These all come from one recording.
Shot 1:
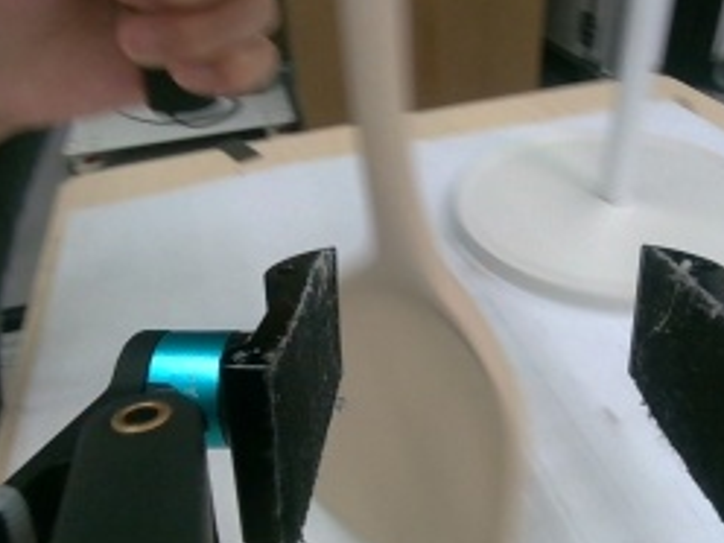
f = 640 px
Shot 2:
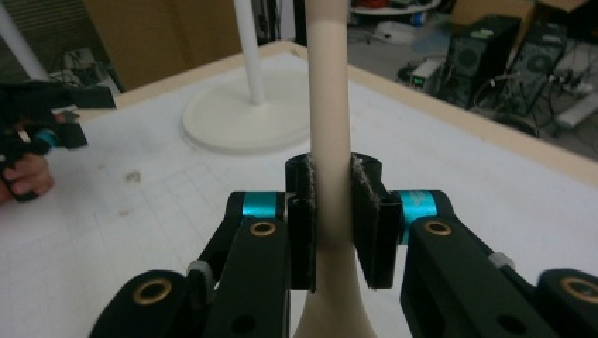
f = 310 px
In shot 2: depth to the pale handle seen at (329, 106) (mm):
103
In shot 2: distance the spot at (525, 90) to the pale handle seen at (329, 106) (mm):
1667
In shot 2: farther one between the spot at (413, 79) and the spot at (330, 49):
spot at (413, 79)
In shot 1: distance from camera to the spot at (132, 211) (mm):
470
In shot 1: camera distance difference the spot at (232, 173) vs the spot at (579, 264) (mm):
156
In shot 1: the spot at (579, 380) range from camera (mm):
294
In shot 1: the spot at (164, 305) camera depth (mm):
376
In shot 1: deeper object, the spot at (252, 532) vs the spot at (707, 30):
spot at (707, 30)
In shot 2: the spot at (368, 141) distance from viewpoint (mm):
362
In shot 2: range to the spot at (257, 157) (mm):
355
